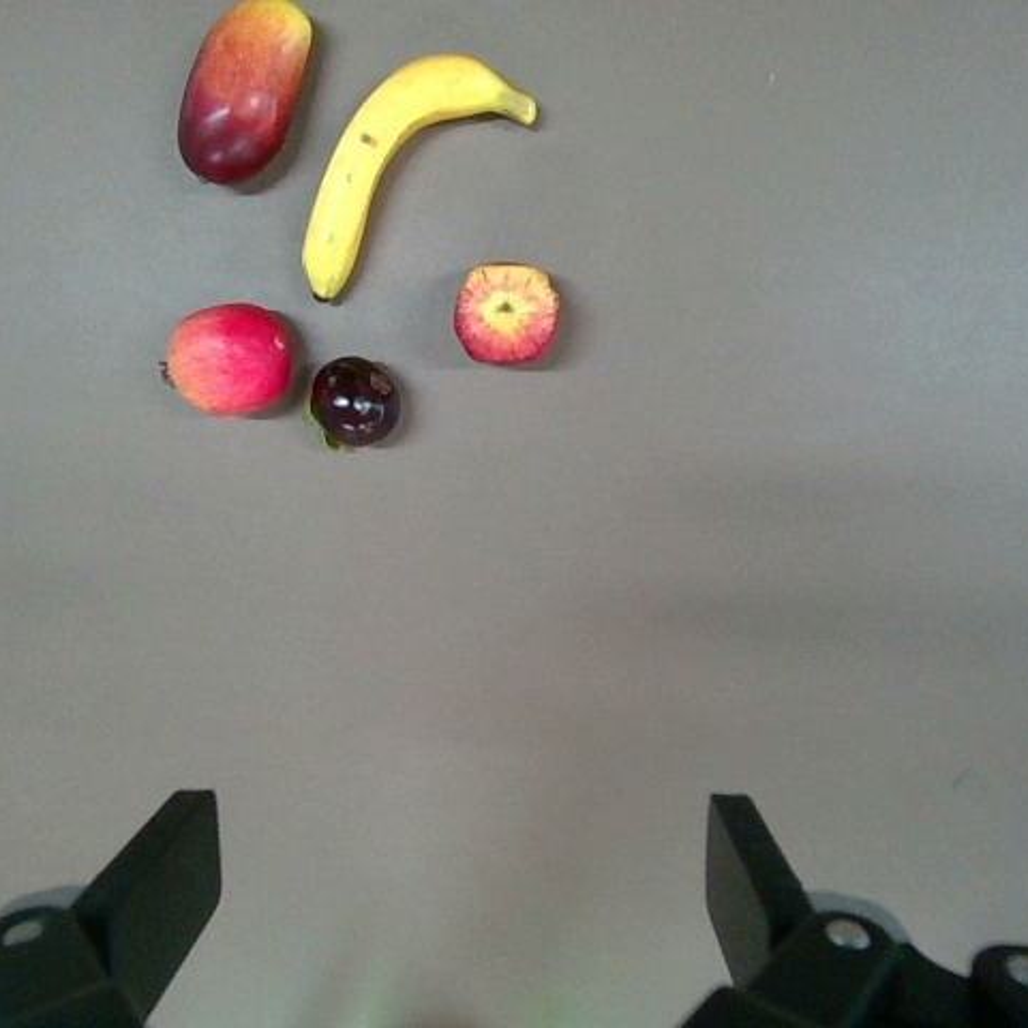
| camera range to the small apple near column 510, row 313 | 20.5 in |
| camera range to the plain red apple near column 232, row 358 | 20.8 in |
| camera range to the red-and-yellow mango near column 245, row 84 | 20.1 in |
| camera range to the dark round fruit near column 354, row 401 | 21.5 in |
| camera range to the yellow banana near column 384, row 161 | 21.4 in |
